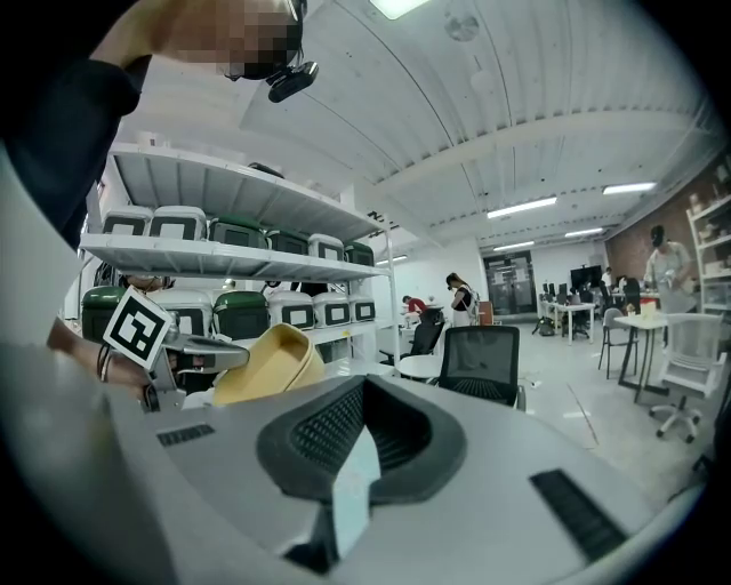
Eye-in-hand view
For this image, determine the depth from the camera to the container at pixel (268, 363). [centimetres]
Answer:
Approximately 24.5 centimetres.
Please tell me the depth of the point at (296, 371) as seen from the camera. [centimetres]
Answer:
19.0 centimetres, roughly.
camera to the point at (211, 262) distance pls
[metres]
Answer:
It's roughly 0.693 metres from the lens.
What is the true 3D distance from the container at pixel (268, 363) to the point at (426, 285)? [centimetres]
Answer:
My estimate is 505.6 centimetres.
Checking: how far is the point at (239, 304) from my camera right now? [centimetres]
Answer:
Somewhere near 74.2 centimetres.
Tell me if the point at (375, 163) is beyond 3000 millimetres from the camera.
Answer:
no
